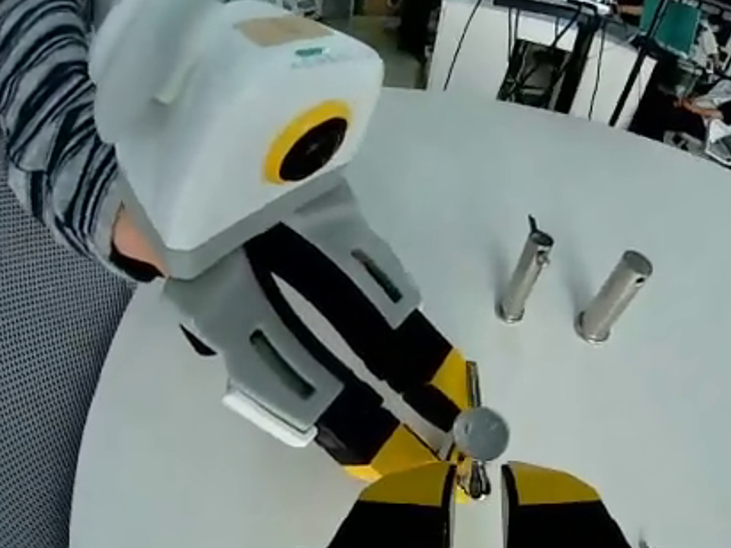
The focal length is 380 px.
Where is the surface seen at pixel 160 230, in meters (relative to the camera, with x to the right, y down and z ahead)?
(-0.055, -0.012, 0.088)

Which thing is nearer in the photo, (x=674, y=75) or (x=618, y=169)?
(x=618, y=169)

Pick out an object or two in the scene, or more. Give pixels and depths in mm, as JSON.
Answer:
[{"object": "upright metal pin", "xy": [484, 433], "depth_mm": 112}]

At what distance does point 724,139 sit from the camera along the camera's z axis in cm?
131.6

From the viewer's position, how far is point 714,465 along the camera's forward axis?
0.132m

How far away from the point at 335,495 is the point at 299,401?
0.243 ft

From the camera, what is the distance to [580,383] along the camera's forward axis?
0.604ft

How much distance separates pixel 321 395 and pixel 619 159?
1.507 ft

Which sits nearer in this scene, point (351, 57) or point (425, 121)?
point (351, 57)

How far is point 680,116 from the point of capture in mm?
1431

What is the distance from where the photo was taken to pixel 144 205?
0.089 m

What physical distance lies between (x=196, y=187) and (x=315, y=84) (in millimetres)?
35

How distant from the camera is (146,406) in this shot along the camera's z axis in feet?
0.598

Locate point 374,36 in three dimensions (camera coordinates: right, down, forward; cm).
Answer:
(-5.8, -249.2, 341.3)

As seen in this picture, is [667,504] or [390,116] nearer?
[667,504]

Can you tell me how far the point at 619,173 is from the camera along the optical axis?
35.2 cm

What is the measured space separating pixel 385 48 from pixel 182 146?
3636mm

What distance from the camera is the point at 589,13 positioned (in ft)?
1.211
